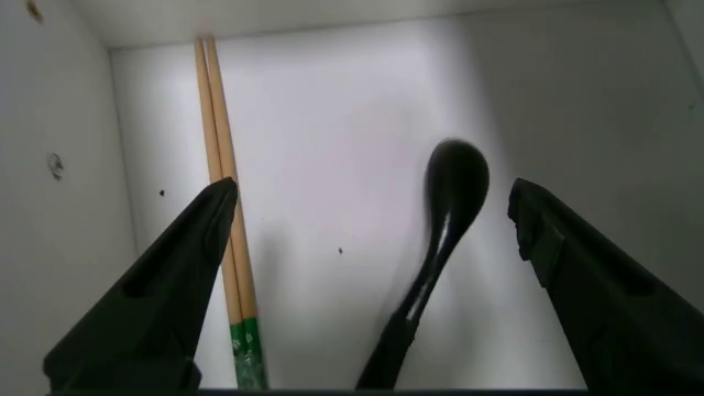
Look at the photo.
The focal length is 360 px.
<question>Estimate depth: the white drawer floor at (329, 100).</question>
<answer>209 millimeters.</answer>
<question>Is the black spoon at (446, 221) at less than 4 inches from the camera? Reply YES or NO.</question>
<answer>NO.</answer>
